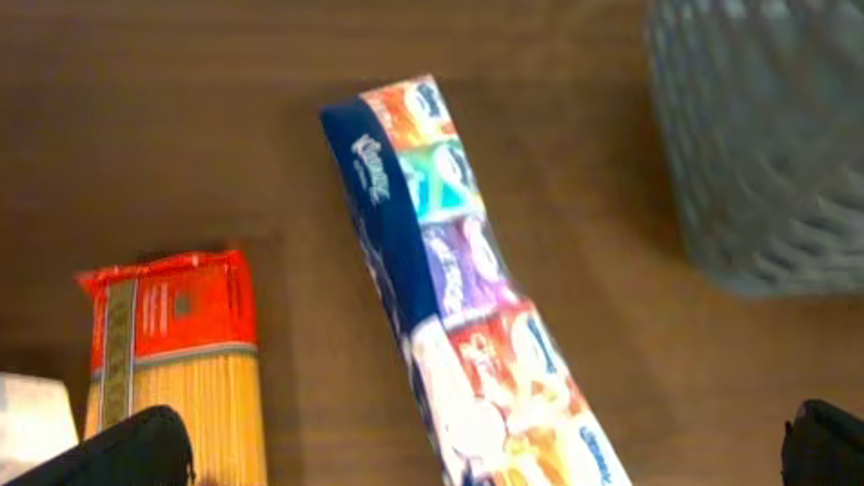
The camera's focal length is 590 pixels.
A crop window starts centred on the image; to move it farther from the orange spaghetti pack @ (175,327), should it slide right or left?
right
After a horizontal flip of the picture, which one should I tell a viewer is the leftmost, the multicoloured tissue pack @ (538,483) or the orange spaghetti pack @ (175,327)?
the multicoloured tissue pack
